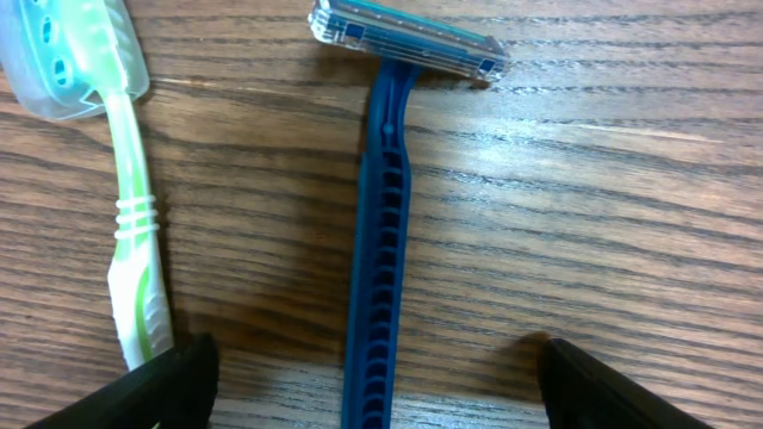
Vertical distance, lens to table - 0.094 m.
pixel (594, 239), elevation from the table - 0.000 m.
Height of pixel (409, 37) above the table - 0.017 m.
